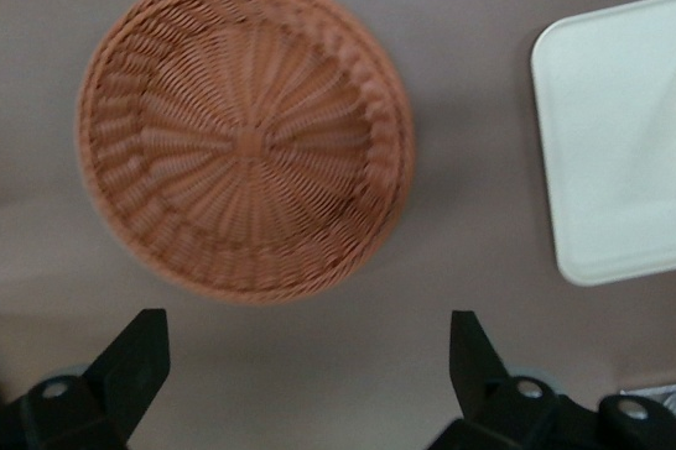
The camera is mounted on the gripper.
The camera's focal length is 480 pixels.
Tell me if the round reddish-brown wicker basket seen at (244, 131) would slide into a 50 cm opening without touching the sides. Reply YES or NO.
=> YES
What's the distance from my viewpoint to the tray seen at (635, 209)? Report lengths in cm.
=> 47.3 cm
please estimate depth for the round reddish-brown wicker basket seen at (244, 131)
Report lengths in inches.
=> 17.6 in
